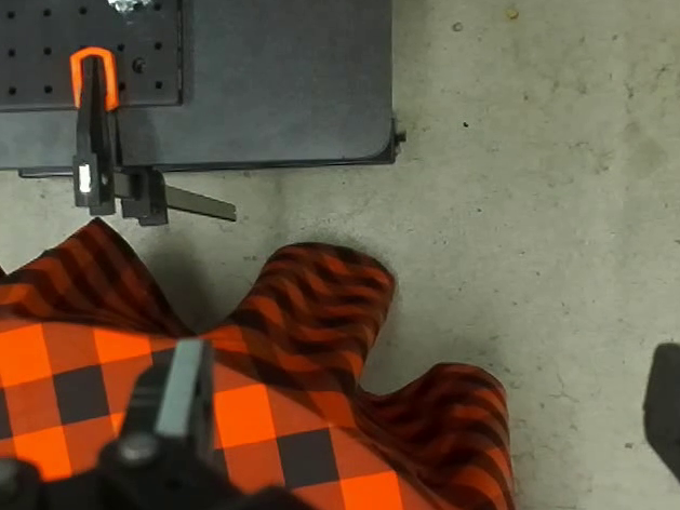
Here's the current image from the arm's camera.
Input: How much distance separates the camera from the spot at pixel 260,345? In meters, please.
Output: Approximately 0.64 m
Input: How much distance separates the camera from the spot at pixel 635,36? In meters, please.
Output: Approximately 1.29 m
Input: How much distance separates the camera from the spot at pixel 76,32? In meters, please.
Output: Approximately 0.52 m
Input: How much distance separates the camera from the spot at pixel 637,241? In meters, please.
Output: Approximately 1.29 m
